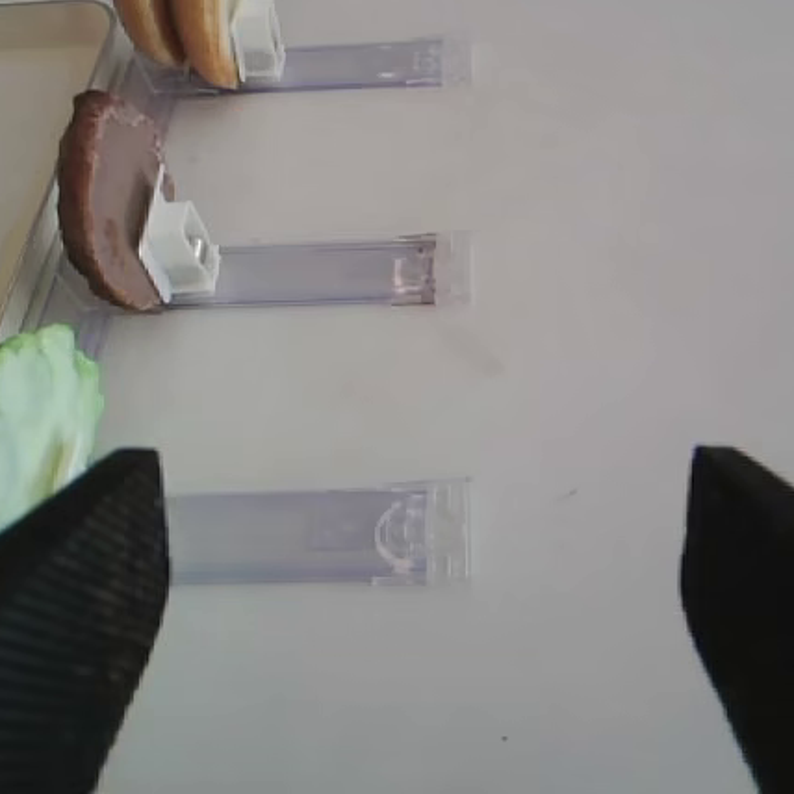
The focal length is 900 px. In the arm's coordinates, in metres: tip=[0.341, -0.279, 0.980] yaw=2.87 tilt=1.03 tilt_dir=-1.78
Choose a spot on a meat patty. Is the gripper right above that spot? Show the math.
Meat patty: pixel (108, 225)
Spot straight below the gripper: (487, 790)
Gap right in the image ≈ -0.135 m
Gap up in the image ≈ 0.188 m
Image right, in the arm's axes = (cos(yaw), sin(yaw)) = (cos(2.87), sin(2.87)) = (-0.963, 0.268)
Image up, in the arm's axes = (-sin(yaw), cos(yaw)) = (-0.268, -0.963)
Move = gap right × image right + gap up × image up = -0.135 × (-0.963, 0.268) + 0.188 × (-0.268, -0.963) = (0.080, -0.217) m
New position = tip + move = (0.341, -0.279) + (0.080, -0.217) = (0.421, -0.496) m
Length of the move = √(0.080² + (-0.217)²) = 0.231 m
Lined up (within 0.02 m)? 0.231 ≥ 0.02, so no
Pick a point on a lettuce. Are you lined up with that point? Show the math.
Lettuce: pixel (15, 433)
Spot straight below the gripper: (487, 790)
Gap right in the image ≈ -0.139 m
Gap up in the image ≈ 0.088 m
Image right, in the arm's axes = (cos(yaw), sin(yaw)) = (cos(2.87), sin(2.87)) = (-0.963, 0.268)
Image up, in the arm's axes = (-sin(yaw), cos(yaw)) = (-0.268, -0.963)
Move = gap right × image right + gap up × image up = -0.139 × (-0.963, 0.268) + 0.088 × (-0.268, -0.963) = (0.110, -0.122) m
New position = tip + move = (0.341, -0.279) + (0.110, -0.122) = (0.451, -0.401) m
Length of the move = √(0.110² + (-0.122)²) = 0.164 m
Lined up (within 0.02 m)? 0.164 ≥ 0.02, so no
